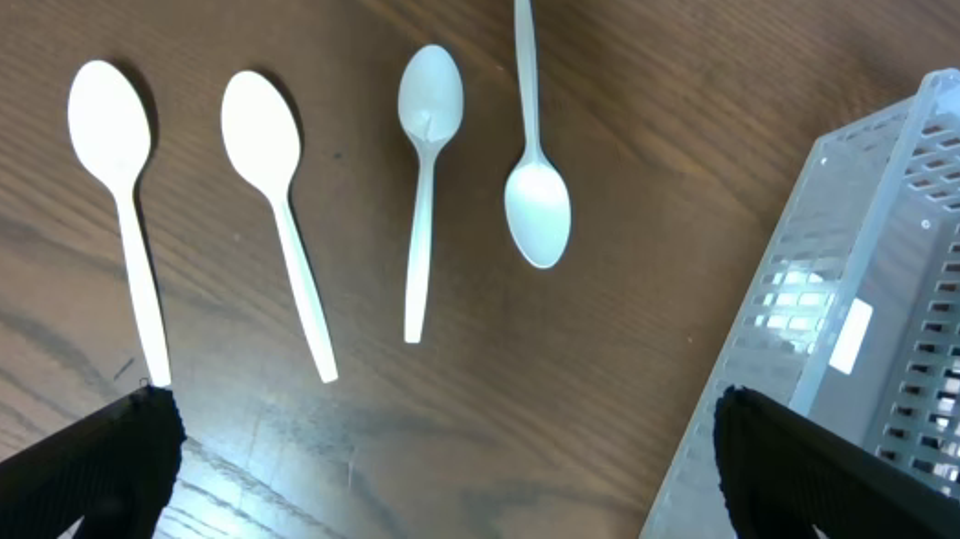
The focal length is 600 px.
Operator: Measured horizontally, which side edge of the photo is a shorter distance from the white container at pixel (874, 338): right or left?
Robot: Right
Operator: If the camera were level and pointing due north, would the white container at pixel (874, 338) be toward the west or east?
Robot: East
